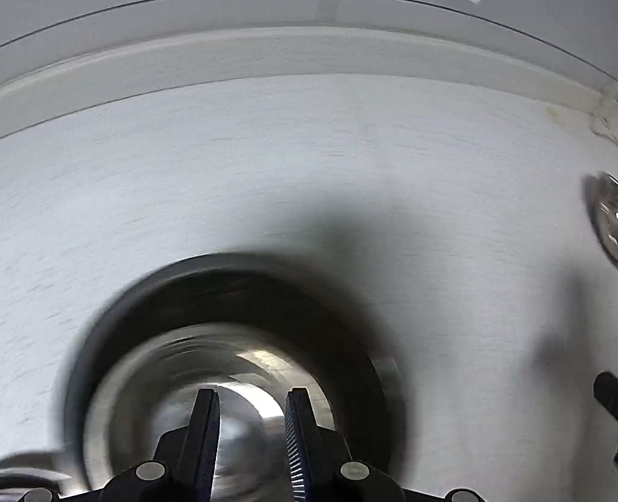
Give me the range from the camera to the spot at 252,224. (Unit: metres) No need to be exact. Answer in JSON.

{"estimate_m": 0.20}

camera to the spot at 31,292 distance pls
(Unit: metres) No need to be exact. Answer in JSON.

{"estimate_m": 0.16}

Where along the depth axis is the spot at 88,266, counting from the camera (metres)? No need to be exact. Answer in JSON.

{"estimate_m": 0.17}

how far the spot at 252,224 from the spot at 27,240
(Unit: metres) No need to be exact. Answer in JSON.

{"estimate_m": 0.13}

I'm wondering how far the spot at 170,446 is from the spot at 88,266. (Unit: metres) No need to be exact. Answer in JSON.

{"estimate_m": 0.13}

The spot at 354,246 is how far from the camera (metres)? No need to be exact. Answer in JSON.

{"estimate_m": 0.20}

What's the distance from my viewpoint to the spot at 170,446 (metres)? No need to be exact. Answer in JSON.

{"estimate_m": 0.08}

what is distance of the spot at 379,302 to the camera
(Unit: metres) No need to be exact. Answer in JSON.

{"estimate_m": 0.20}

